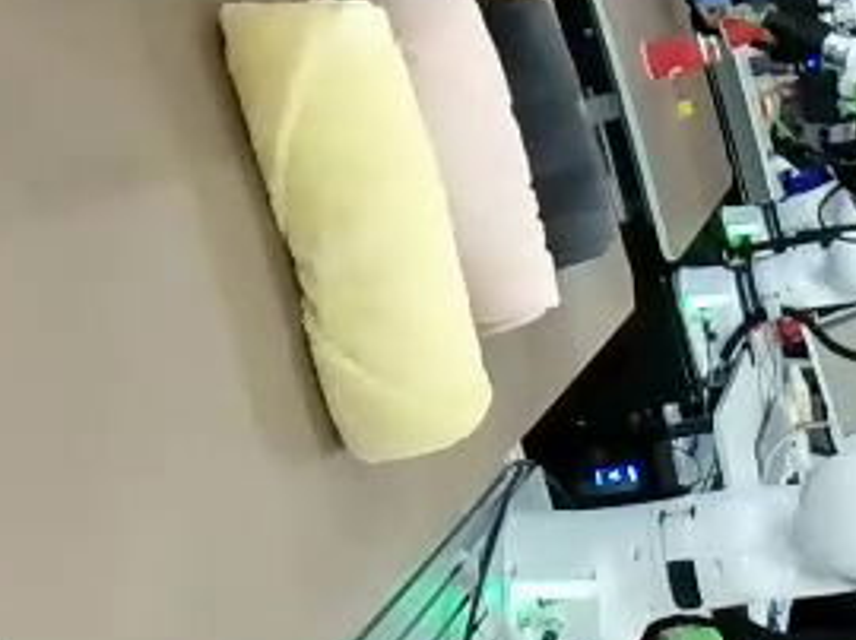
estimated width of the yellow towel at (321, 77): 7.4 centimeters
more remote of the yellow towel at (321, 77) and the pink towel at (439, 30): the pink towel
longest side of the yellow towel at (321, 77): 20.7 centimeters
